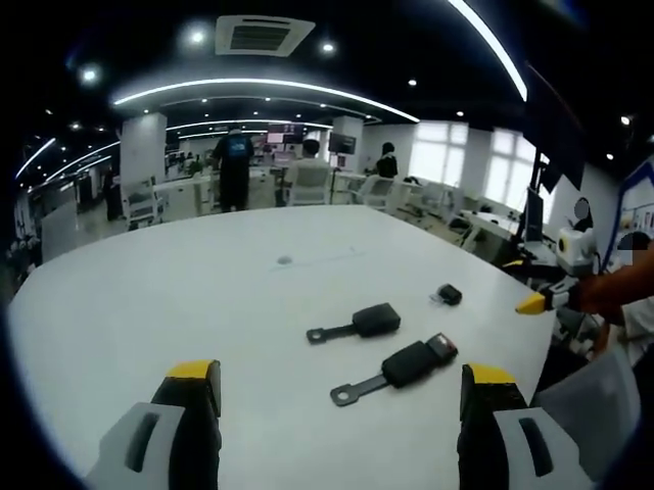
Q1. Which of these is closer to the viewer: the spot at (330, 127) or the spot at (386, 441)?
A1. spot at (386, 441)

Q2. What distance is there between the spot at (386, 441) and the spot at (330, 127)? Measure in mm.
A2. 6890

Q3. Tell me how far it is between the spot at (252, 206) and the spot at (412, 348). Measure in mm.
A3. 3025

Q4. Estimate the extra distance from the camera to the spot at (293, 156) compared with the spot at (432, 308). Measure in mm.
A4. 2665

